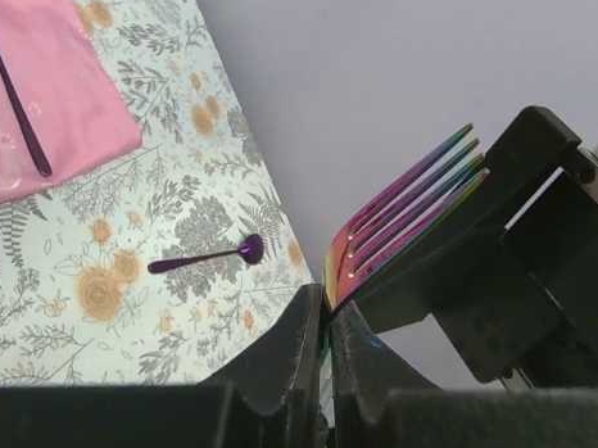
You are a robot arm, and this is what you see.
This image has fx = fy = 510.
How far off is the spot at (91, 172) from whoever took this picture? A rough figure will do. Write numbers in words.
Four hundred fifty-seven millimetres
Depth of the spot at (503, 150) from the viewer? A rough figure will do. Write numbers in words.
One hundred seventy-two millimetres
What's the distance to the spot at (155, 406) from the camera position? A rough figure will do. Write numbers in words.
Thirty-four millimetres
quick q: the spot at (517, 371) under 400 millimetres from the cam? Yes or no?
Yes
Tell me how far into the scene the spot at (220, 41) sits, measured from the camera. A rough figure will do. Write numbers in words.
Seven hundred fifty millimetres
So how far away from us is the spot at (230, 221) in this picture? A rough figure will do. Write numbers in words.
Six hundred twenty-seven millimetres
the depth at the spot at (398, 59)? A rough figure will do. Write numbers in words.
Six hundred seventy-eight millimetres
